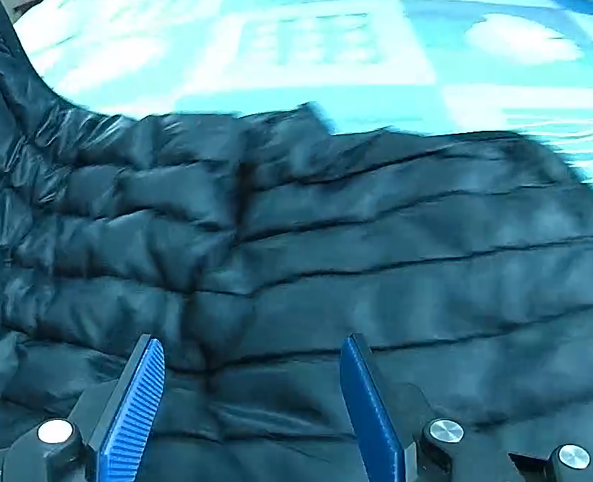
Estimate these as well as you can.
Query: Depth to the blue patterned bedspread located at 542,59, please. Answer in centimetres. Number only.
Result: 39.5
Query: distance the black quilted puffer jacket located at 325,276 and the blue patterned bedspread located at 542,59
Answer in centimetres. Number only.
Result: 36.6
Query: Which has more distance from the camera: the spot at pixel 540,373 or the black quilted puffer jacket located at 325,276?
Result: black quilted puffer jacket located at 325,276
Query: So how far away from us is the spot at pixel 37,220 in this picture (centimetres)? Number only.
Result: 28.3
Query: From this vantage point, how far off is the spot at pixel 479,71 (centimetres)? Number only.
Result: 38.5
